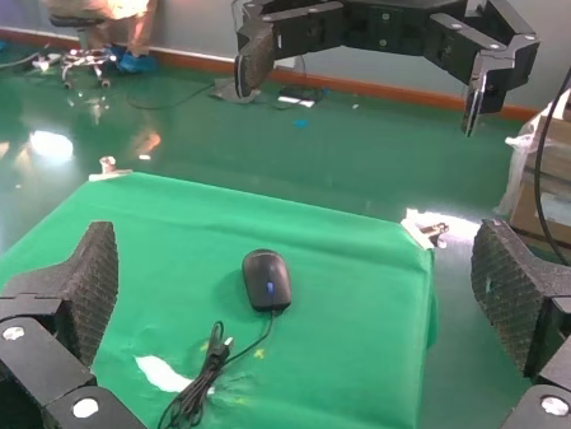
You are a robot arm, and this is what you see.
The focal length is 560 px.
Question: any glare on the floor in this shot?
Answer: Yes, bright light reflections

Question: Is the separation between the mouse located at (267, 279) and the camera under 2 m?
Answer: Yep.

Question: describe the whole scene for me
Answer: A black wired computer mouse sits on a table covered with a green cloth, with its cable bundled up beside it. Dark gripper fingers show at the left and right edges, and another black gripper hangs in at the top. Behind the table there's a shiny green floor, with part of a person and a wheeled chair at the upper left.

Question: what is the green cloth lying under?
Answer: The green cloth is under a black computer mouse and its bundled cable.

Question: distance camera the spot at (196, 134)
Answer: 2.78 m.

